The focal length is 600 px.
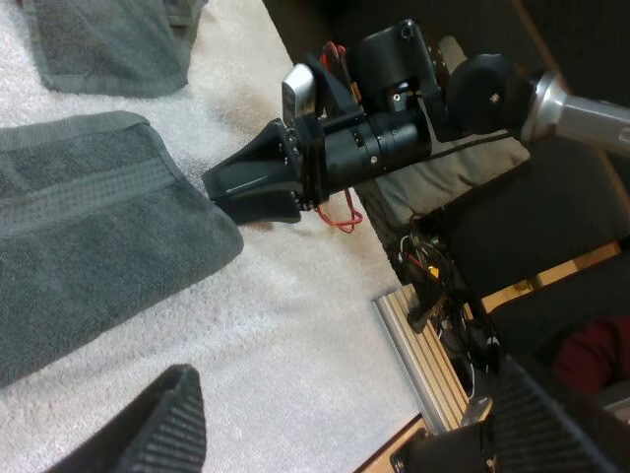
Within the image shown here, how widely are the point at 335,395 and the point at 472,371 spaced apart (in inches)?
30.89

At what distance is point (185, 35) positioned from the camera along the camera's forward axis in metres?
0.57

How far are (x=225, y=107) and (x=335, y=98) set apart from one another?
0.567 ft

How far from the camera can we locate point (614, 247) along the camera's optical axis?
4.265ft

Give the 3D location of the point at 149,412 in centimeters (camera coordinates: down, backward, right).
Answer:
(2.3, -8.5, -2.5)

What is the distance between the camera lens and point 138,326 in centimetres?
39.3

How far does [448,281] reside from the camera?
1329 mm

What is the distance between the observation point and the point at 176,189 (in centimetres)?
46.7

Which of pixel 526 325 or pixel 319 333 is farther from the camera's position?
pixel 526 325

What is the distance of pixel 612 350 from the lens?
1.17 m

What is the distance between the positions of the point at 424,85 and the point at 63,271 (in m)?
0.27

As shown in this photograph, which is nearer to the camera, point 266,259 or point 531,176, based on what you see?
point 266,259

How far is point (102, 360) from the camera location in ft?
1.19

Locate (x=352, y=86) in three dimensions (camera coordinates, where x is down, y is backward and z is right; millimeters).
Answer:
(-121, -452, 19)

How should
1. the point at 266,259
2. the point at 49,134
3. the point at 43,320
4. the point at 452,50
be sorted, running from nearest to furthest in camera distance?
the point at 43,320 → the point at 49,134 → the point at 266,259 → the point at 452,50

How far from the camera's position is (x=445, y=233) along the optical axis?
1402 mm

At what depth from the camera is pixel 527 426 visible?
0.297ft

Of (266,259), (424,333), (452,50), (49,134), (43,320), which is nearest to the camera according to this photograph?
(43,320)

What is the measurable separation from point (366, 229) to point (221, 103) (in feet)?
0.72

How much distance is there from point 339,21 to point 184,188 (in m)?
1.07

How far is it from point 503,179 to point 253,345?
3.222 feet

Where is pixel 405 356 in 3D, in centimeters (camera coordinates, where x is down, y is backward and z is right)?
(11.1, -61.4, 7.9)

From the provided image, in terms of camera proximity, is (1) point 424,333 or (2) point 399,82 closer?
(2) point 399,82
